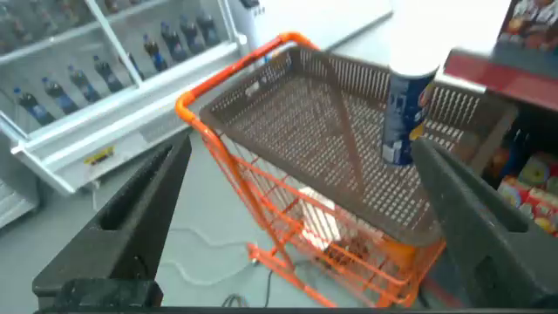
Tell me the distance from the viewpoint to pixel (x=517, y=52). Give it in millimeters.
Answer: 529
Looking at this photo, what's the depth of the can at (x=406, y=110) in millimeters?
Answer: 453
What's the camera's distance to pixel (x=199, y=56) in millimeters?
Answer: 1751
